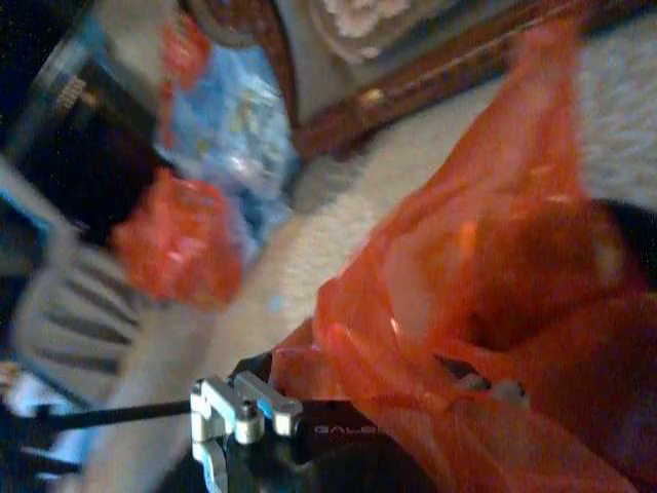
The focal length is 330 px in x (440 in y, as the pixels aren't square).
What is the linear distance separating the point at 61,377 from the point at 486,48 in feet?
5.48

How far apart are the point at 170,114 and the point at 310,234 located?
974 millimetres

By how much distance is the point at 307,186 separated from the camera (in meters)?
1.14

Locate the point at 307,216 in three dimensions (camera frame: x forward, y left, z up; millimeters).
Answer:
(1068, 77, 90)

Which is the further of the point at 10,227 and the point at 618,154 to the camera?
the point at 10,227

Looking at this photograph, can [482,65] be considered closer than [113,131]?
Yes

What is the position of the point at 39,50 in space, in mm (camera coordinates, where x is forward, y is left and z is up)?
(1606, 1415, 738)

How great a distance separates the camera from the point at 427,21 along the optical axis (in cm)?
61.1

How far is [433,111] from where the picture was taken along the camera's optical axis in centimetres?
86.2

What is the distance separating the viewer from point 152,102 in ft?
6.81

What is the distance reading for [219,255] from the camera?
3.467 ft

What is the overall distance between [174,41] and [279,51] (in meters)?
0.69

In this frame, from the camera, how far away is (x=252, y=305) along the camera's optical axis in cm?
104.7

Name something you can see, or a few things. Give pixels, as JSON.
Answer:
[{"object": "trash bin", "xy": [623, 233]}]

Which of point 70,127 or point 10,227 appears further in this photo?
point 70,127

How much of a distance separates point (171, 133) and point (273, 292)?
97.0 cm

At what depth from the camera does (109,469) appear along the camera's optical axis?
3.941 ft

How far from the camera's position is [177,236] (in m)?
1.03
